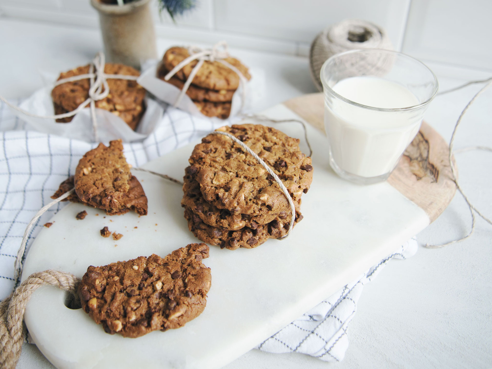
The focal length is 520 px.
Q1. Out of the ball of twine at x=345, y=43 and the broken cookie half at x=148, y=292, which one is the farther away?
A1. the ball of twine

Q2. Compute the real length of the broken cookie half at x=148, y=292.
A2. 7.9 cm

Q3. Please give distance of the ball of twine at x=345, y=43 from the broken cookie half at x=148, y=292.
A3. 28.7 cm

